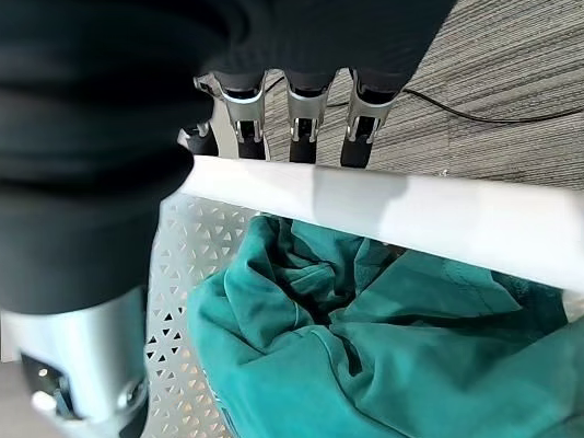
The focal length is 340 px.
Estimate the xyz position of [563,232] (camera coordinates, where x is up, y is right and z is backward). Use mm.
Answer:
(-3, 59, -76)

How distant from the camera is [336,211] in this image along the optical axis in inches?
4.68

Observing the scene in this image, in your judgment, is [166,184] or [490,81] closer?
[166,184]

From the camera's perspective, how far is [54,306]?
63mm

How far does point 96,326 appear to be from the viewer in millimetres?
68

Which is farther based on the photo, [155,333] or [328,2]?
[155,333]

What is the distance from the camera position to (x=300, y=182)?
130 millimetres

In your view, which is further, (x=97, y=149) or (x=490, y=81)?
(x=490, y=81)

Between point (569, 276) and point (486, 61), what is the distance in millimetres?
683

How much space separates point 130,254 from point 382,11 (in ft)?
0.247

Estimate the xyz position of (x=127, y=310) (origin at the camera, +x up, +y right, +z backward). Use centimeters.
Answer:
(-2.0, -3.5, -7.2)

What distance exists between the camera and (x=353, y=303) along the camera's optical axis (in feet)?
0.567

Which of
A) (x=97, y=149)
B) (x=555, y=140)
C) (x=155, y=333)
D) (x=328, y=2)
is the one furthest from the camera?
(x=555, y=140)

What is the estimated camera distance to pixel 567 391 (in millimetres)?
137

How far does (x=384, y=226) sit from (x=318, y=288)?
9.8cm

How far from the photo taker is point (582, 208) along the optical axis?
77 millimetres

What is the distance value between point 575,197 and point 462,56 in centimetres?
69.2

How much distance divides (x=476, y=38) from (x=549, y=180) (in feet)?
0.933

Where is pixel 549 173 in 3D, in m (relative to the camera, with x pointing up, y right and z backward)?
(0.070, 0.401, -0.558)

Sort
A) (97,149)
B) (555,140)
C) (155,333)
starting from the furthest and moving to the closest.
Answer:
(555,140) → (155,333) → (97,149)

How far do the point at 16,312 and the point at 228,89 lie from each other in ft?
0.321

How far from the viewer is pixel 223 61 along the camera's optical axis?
0.085 m

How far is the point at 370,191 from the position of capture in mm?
113
